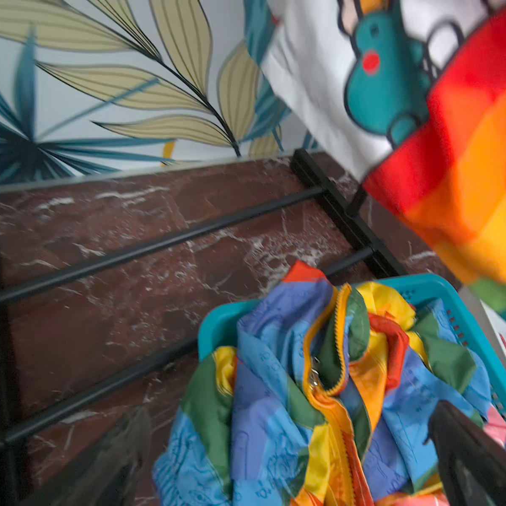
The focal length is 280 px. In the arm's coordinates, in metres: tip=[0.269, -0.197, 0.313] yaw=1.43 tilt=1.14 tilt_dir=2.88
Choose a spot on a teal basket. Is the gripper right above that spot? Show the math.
Teal basket: at (421, 289)
Spot straight below the gripper: (237, 455)
Error right in the image ~ 0.247 m
Error up in the image ~ 0.193 m
Image right, in the arm's axes = (cos(yaw), sin(yaw)) = (cos(1.43), sin(1.43)) = (0.140, 0.990)
Image up, in the arm's axes = (-sin(yaw), cos(yaw)) = (-0.990, 0.140)
Move = error right * image right + error up * image up = 0.247 * (0.140, 0.990) + 0.193 * (-0.990, 0.140) = (-0.156, 0.272) m
New position = tip + move = (0.269, -0.197) + (-0.156, 0.272) = (0.113, 0.075) m
Length of the move = sqrt((-0.156)**2 + 0.272**2) = 0.314 m
Lined up (within 0.02 m)? 0.314 >= 0.02, so no
